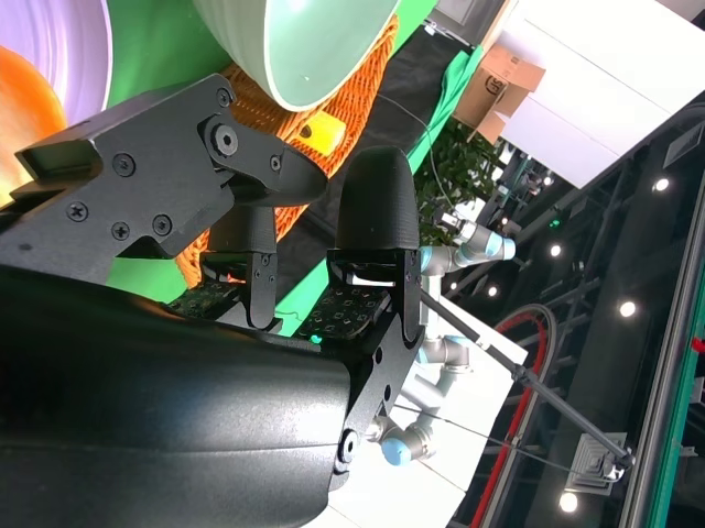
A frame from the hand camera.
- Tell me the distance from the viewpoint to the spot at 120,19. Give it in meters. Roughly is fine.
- 0.22 m from the camera.
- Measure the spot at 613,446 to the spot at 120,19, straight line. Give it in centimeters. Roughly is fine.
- They're about 123 cm apart.
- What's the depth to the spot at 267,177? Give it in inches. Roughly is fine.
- Around 5 in.
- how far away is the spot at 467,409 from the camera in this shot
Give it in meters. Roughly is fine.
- 2.15 m.
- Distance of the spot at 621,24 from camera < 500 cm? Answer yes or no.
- Yes.
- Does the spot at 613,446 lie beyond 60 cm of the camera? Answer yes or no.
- Yes.
